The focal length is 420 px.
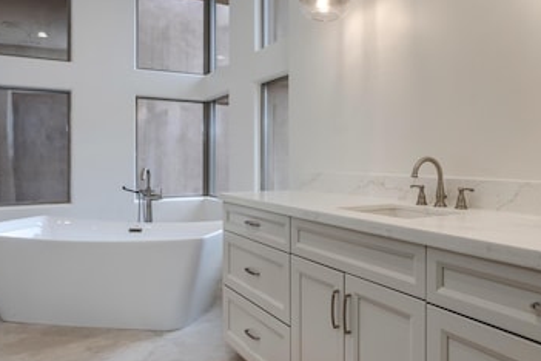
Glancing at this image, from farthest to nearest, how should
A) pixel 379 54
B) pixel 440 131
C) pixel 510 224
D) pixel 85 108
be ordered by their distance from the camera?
pixel 85 108 > pixel 379 54 > pixel 440 131 > pixel 510 224

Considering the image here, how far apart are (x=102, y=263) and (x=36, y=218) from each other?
1.24 metres

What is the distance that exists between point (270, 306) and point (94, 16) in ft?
12.0

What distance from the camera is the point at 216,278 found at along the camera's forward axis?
10.4 feet

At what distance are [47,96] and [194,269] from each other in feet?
8.39

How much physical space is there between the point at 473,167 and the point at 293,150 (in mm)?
1490

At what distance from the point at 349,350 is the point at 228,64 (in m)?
3.20

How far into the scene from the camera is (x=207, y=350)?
262 cm

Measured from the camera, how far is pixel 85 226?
393cm

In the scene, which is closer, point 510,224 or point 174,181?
point 510,224

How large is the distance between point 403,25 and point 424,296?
1392 millimetres

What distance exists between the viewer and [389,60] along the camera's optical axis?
82.2 inches

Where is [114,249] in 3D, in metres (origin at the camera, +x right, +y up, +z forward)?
(-0.97, -0.43, 2.88)

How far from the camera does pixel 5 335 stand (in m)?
3.02

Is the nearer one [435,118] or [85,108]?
[435,118]

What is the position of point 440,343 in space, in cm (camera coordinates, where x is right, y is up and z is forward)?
(47, -44, 112)

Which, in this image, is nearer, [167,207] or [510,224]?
[510,224]

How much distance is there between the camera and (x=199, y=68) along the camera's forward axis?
4845mm

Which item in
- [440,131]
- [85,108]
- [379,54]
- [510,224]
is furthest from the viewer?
[85,108]

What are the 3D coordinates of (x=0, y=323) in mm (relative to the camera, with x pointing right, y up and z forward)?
(-1827, -970, 3249)

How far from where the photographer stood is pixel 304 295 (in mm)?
1725

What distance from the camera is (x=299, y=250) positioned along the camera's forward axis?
1748 mm

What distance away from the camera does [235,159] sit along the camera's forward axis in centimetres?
392
